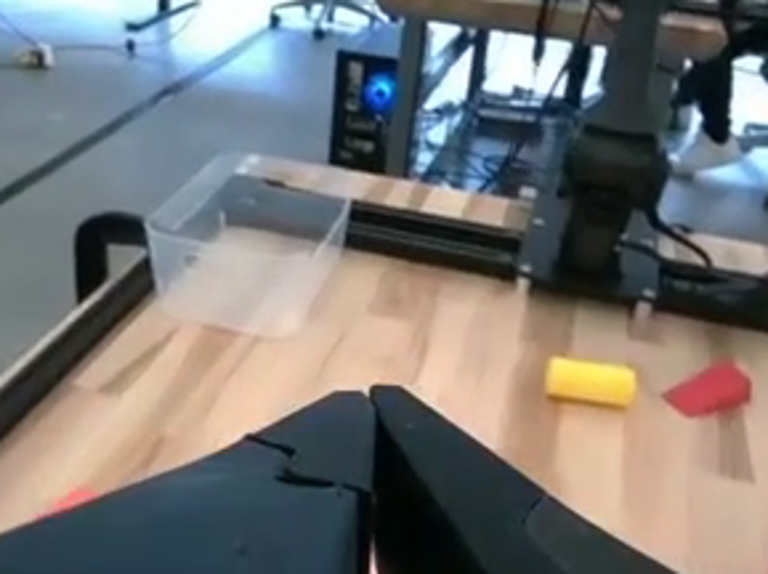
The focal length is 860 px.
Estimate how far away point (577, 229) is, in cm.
78.3
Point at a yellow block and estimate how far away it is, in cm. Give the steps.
Location: (596, 383)
Edges: (545, 376), (635, 388)
Apparent size = √((635 − 545)² + (388 − 376)²) = 91 px
Actual size ≈ 6.5 cm
Distance from the camera = focal length × actual size ÷ apparent size = 860 × 6.5 ÷ 91 = 61.4 cm
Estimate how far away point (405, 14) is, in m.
2.031
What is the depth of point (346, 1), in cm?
457.1
